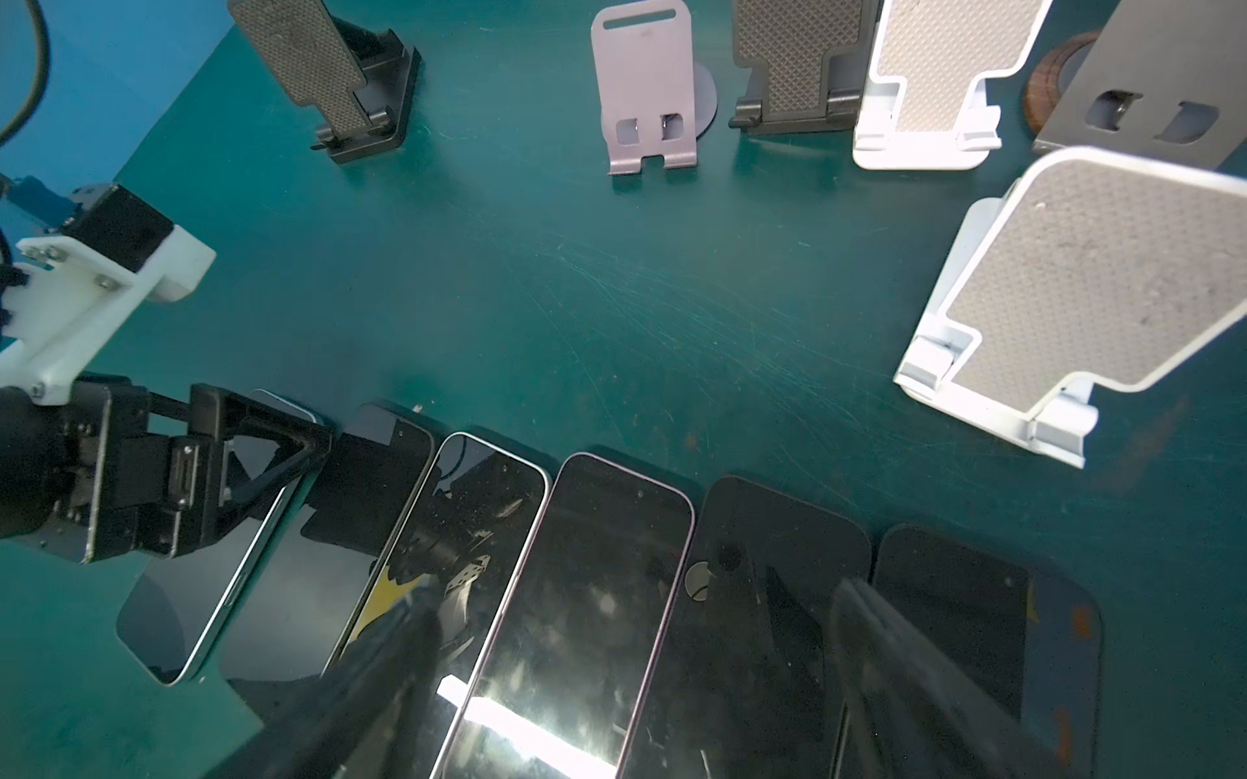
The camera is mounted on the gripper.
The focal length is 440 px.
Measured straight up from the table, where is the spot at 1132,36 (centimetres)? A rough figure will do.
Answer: 5 cm.
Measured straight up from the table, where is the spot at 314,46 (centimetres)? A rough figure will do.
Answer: 7 cm.
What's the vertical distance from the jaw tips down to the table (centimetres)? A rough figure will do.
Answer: 12 cm.
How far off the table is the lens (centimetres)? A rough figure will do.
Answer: 22 cm.
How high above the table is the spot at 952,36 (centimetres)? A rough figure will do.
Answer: 6 cm.
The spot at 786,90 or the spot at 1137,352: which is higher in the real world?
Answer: The spot at 1137,352.
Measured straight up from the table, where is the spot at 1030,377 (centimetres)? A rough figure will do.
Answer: 3 cm.
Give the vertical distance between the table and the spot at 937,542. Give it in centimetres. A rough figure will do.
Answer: 0 cm.
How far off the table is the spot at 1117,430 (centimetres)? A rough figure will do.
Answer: 0 cm.
